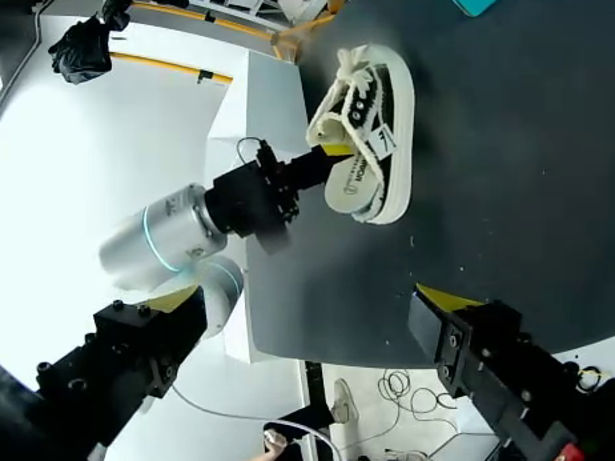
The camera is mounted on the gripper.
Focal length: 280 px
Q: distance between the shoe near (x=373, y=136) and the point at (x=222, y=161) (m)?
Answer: 0.64 m
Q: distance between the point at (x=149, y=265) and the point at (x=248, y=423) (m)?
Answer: 1.71 m
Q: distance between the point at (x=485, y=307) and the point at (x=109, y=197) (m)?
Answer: 1.77 m
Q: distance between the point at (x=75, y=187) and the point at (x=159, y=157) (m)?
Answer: 0.59 m
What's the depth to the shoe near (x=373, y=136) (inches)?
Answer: 11 in
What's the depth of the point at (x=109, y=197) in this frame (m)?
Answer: 1.35 m
